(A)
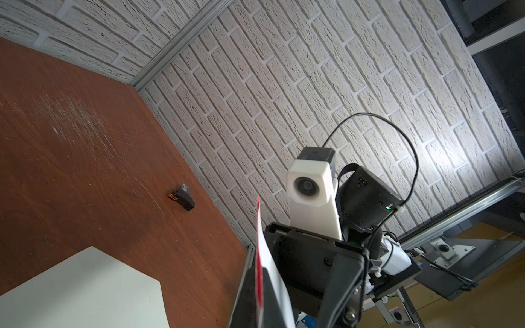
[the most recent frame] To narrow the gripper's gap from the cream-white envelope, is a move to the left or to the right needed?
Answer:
Left.
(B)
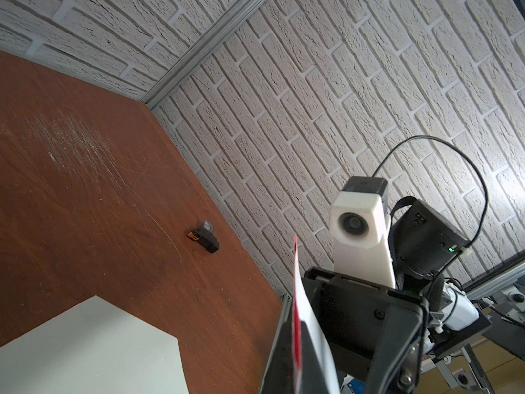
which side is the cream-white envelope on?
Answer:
Left.
